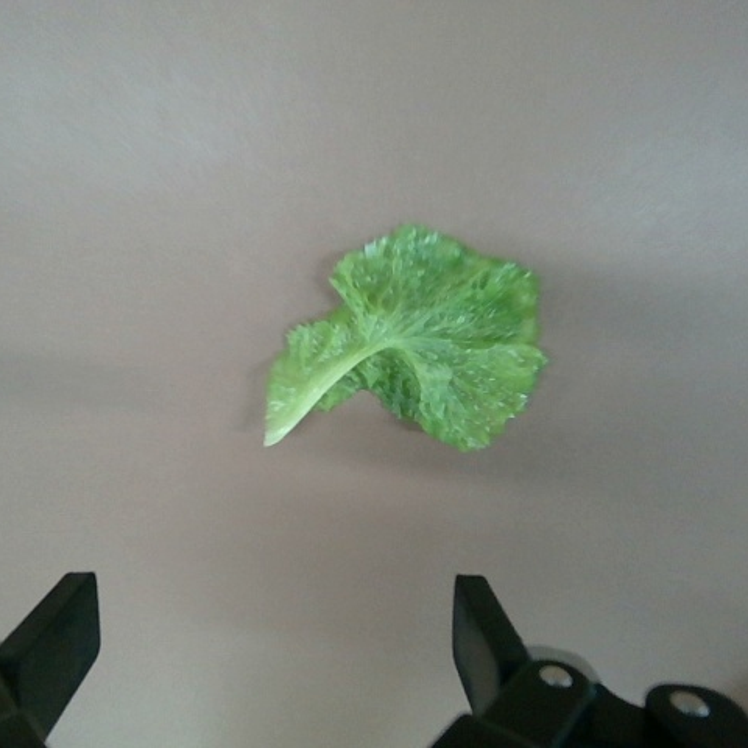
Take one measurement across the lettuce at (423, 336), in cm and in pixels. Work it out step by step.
Actual size ~ 14.1 cm
Edge pixels: (289, 333), (535, 339)
Size in the image = sqrt((535 - 289)**2 + (339 - 333)**2) = 246 px
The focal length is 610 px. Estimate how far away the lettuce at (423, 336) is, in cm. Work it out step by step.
Distance from the camera = focal length * actual size / size in the image = 610 * 14.1 / 246 = 35.0 cm
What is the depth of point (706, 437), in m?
0.366
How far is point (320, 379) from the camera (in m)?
0.342
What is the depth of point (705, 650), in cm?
41.0
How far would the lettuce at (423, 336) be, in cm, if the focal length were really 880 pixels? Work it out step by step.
Distance from the camera = focal length * actual size / size in the image = 880 * 14.1 / 246 = 50.4 cm
